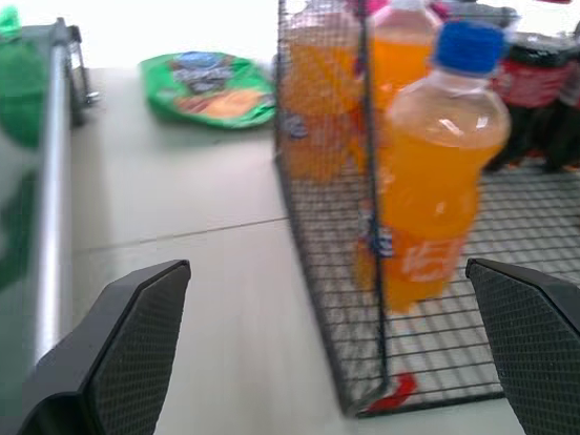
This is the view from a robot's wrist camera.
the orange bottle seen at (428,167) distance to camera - 8 in
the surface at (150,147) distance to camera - 16 in
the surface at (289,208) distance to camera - 13 in
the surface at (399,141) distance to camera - 8 in
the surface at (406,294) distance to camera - 10 in
